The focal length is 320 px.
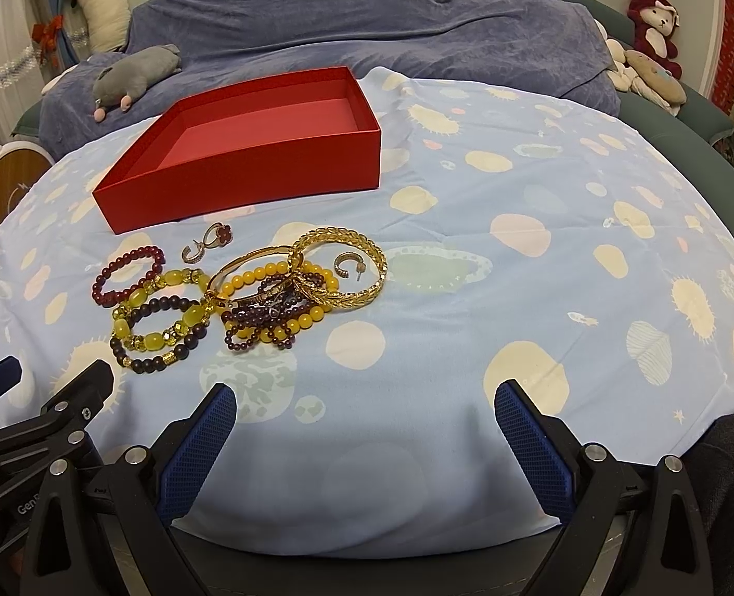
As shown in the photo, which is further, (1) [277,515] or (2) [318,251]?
(2) [318,251]

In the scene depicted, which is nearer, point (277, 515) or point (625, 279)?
point (277, 515)

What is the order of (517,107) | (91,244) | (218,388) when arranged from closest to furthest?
(218,388)
(91,244)
(517,107)

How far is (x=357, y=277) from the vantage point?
185 mm

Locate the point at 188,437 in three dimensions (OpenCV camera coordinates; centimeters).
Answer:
(-5.1, 4.0, 7.5)

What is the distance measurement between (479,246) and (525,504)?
154 millimetres

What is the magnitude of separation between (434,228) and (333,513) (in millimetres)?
177

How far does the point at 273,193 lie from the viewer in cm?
22.6

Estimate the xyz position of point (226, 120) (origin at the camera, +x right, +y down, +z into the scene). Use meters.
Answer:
(-0.190, -0.239, 0.358)

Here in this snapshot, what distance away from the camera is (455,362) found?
0.150m

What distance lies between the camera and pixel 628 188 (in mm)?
259

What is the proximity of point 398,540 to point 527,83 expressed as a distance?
114.2 cm

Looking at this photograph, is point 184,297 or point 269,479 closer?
point 269,479

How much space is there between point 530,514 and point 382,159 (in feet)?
0.902

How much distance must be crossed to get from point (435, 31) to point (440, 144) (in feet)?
3.659

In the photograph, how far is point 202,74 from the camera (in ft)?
2.721

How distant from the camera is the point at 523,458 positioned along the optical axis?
0.085m

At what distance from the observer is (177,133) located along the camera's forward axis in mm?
333

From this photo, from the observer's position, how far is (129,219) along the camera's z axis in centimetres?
21.4

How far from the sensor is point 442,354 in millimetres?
153

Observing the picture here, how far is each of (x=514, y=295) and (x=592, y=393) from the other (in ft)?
0.239

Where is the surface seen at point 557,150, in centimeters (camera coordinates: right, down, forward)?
(22.0, -16.9, 29.6)

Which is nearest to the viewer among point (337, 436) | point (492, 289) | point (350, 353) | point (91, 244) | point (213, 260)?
point (337, 436)
